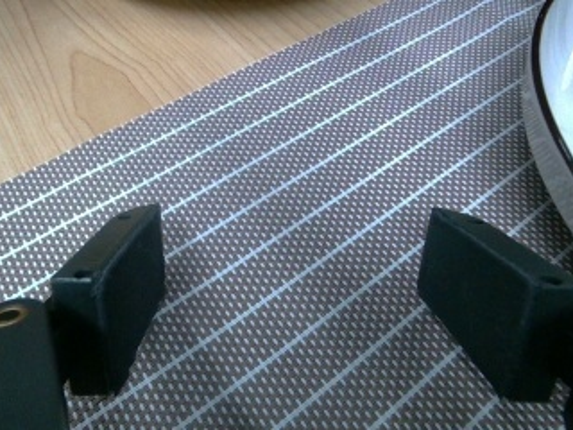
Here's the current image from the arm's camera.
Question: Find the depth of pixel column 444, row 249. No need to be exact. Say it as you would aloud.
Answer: Nine centimetres.

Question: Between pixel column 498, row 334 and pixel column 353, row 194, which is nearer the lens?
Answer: Pixel column 498, row 334.

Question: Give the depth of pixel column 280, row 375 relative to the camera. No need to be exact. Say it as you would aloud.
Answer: Nine centimetres.

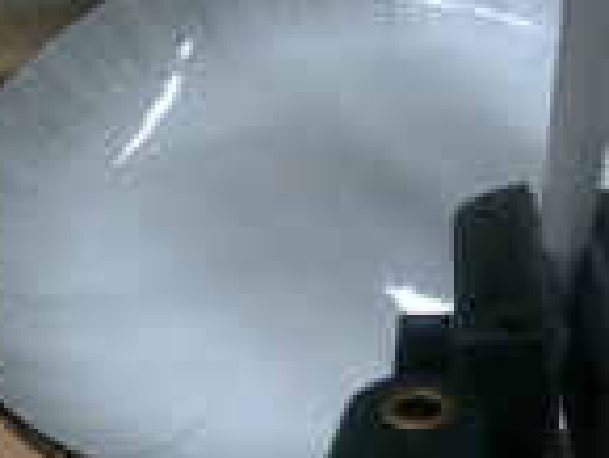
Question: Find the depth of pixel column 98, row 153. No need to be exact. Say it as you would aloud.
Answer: Twenty-four centimetres.

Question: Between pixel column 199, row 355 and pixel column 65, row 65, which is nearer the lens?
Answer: Pixel column 199, row 355.

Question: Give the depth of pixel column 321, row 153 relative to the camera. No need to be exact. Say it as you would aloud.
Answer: Twenty-four centimetres.

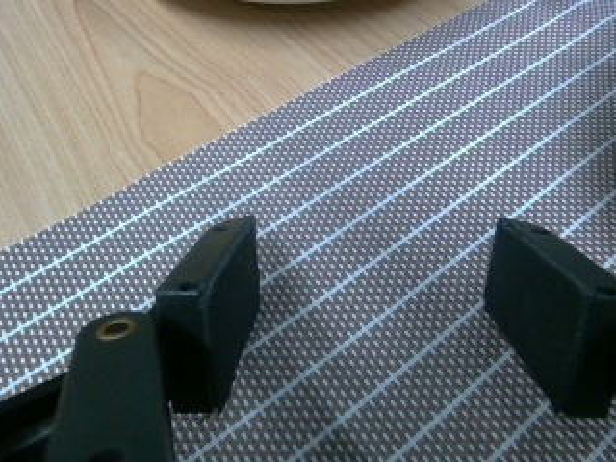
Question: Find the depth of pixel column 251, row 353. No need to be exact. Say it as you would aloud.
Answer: Ten centimetres.

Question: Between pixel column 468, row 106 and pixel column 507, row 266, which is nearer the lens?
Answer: Pixel column 507, row 266.

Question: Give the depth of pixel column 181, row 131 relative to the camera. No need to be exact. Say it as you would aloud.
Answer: Fourteen centimetres.

